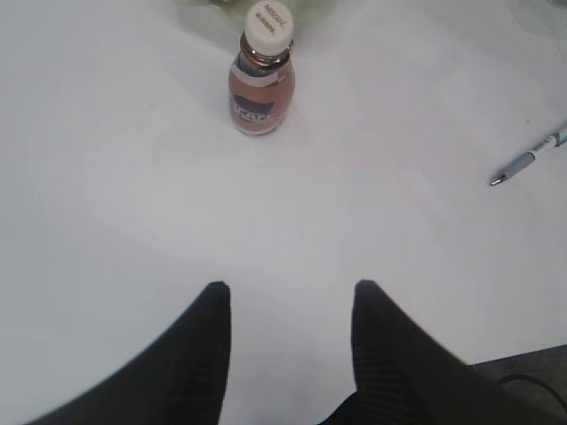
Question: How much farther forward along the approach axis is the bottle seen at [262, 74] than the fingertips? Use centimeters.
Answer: 23

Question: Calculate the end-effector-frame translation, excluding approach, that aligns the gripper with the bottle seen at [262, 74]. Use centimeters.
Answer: 2 to the left; 4 up

